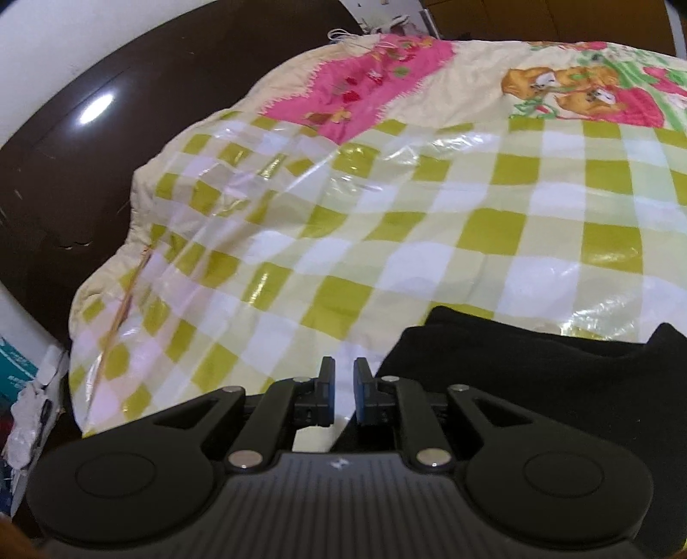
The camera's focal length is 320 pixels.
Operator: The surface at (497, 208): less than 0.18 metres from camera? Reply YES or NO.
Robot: NO
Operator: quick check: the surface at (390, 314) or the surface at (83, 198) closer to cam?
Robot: the surface at (390, 314)
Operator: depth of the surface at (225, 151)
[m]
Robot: about 0.578 metres
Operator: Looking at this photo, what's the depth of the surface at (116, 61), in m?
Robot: about 0.568 metres
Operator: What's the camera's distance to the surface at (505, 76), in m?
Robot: about 0.498 metres
